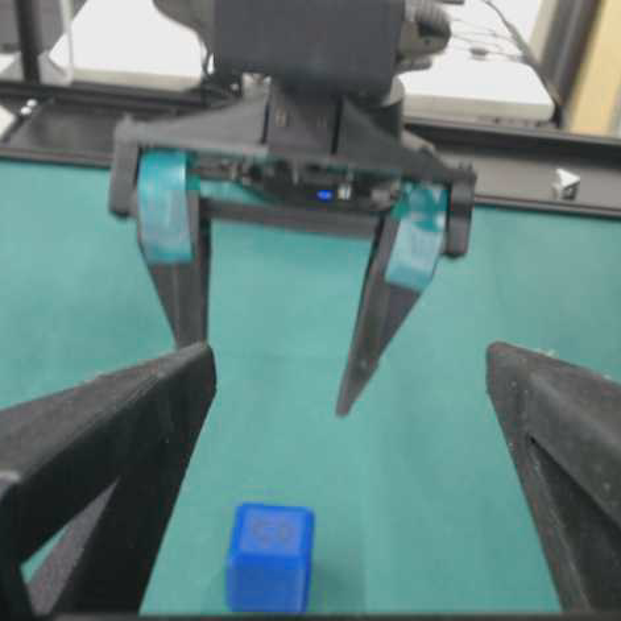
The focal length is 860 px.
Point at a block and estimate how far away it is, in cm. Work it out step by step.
Pixel: (270, 558)
Edge pixels: (228, 555), (310, 561)
Span in the image = sqrt((310 - 228)**2 + (561 - 555)**2) = 82 px
Real span ~ 3.8 cm
Depth = focal length * real span / span in the image = 860 * 3.8 / 82 = 39.9 cm
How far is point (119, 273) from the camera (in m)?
0.63
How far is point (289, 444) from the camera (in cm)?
51.6
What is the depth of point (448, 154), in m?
0.84
